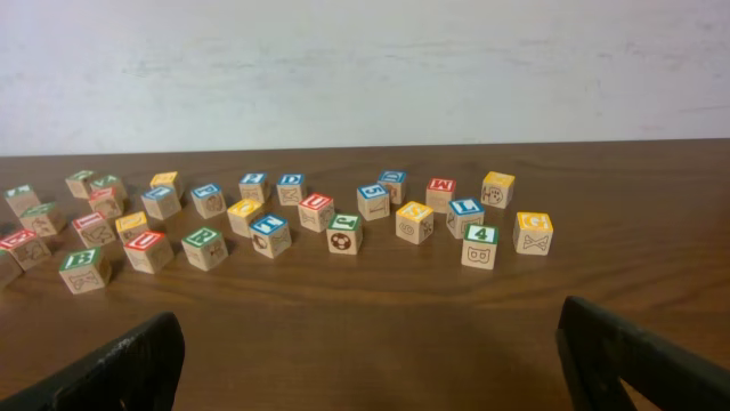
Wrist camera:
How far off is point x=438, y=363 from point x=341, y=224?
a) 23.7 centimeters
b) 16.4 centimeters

b)

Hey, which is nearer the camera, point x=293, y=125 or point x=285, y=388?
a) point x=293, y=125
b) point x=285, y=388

b)

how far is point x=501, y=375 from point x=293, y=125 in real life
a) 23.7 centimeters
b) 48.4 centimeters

b)

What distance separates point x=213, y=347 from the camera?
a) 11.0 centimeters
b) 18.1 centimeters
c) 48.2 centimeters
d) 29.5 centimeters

d)

